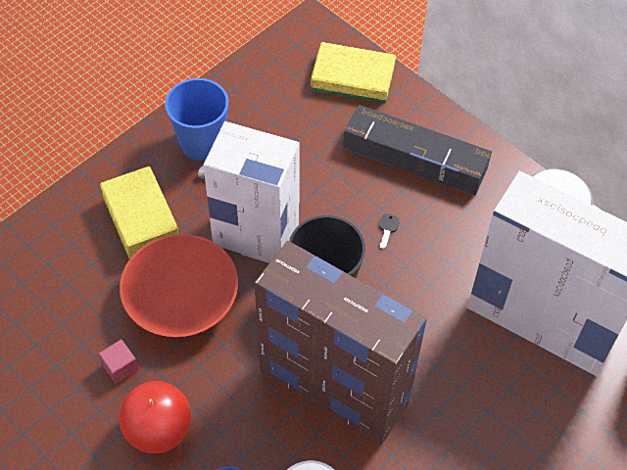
**Question:** Give an estimate of the distance between point (x=409, y=398) and the bowl at (x=178, y=285).
**Answer:** 0.30m

**Question:** Depth of the box at (x=554, y=272) from the viewer?
**Answer:** 1.13m

**Question:** Would point (x=517, y=38) be farther from the viewpoint than the sponge at (x=353, y=72)?
**Answer:** yes

**Question:** From the camera, how far is the bowl at (x=178, y=285)?
**Answer:** 1.29m

**Question:** The box at (x=554, y=272) from the sponge at (x=353, y=72), distance?
**Answer:** 0.44m

**Question:** In this picture, how far from the camera is point (x=24, y=16)?
**Answer:** 2.38m

**Question:** From where this photo was taken, how far away is point (x=409, y=398)?
**Answer:** 1.20m

**Question:** Where along the depth axis is point (x=125, y=300), counting from the camera?
**Answer:** 1.25m

